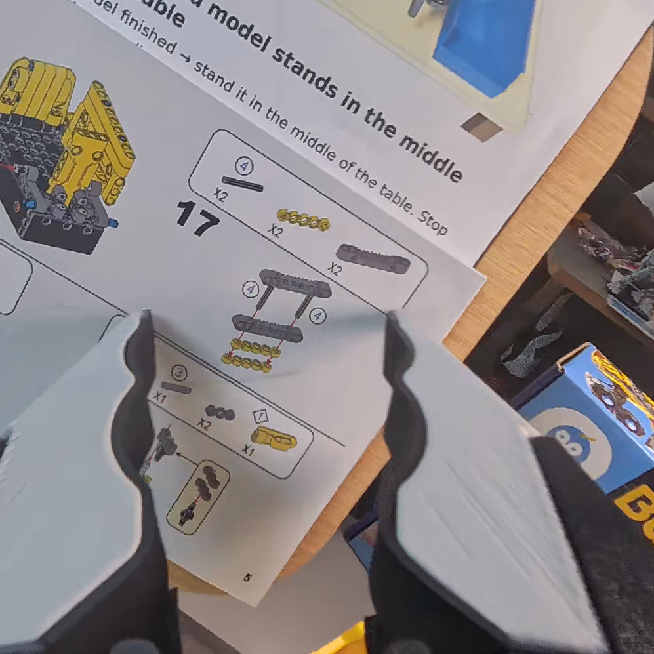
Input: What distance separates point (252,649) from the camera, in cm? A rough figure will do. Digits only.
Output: 32
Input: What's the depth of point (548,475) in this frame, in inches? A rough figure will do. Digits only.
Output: 3
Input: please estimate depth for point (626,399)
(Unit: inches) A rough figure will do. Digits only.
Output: 12
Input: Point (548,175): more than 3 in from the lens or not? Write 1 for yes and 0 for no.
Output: 1
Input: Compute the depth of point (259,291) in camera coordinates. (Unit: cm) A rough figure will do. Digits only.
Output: 15
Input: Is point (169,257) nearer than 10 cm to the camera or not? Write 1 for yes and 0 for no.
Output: 0
